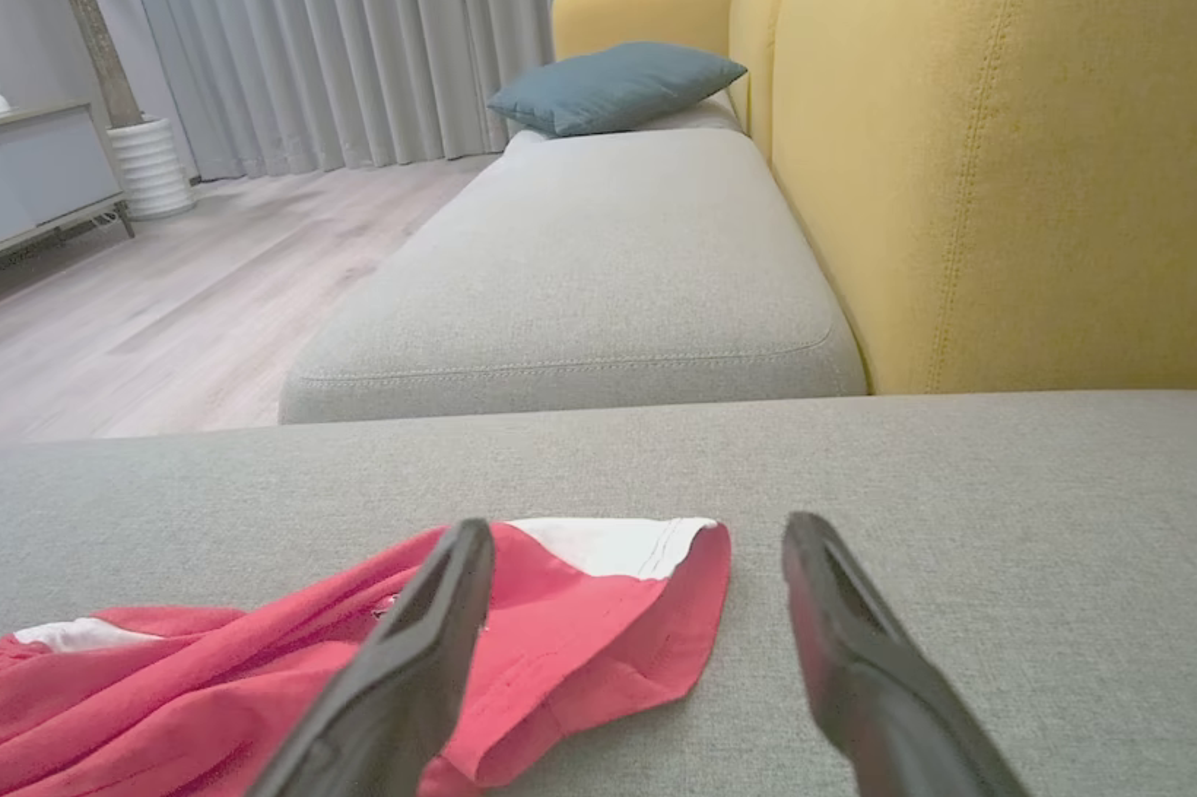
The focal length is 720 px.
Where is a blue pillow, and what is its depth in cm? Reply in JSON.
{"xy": [590, 92], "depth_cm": 155.2}
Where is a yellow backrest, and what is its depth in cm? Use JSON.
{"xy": [1097, 75], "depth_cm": 43.5}
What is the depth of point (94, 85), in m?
2.861
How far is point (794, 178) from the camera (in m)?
1.098
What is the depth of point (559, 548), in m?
0.301
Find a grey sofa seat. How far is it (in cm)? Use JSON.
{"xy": [609, 282], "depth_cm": 71.0}
